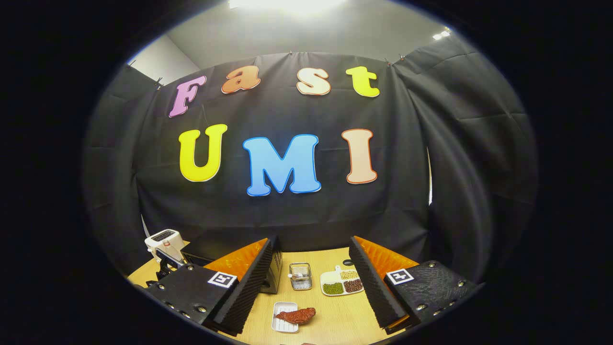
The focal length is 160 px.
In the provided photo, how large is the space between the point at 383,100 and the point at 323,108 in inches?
15.49

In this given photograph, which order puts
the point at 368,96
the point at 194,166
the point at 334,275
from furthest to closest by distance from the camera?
1. the point at 368,96
2. the point at 194,166
3. the point at 334,275

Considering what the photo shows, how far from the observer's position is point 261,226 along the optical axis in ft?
2.283

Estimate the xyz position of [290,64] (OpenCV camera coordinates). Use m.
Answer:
(-0.098, -0.755, 0.683)

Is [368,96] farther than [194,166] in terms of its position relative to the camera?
Yes

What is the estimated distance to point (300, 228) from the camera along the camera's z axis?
710mm

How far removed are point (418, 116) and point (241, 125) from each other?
100.4 centimetres

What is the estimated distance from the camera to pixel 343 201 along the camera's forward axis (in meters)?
0.722

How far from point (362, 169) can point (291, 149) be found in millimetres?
365

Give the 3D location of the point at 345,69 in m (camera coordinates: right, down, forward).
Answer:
(0.237, -0.761, 0.718)

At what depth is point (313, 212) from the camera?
0.714 metres

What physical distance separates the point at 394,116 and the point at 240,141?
86.1 cm

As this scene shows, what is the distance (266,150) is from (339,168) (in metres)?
0.359

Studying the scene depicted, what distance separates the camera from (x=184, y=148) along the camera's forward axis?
601 millimetres

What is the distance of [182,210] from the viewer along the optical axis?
0.598 m

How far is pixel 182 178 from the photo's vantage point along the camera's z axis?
606 mm

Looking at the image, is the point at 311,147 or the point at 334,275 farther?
the point at 311,147

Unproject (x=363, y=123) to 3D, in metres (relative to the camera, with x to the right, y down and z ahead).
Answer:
(0.298, -0.311, 0.727)

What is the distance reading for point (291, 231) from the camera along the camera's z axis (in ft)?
2.318

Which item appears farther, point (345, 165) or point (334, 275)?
point (345, 165)

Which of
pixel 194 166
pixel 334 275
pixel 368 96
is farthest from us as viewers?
pixel 368 96

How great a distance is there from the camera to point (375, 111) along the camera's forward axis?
0.730 metres

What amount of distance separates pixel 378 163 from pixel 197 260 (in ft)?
3.083
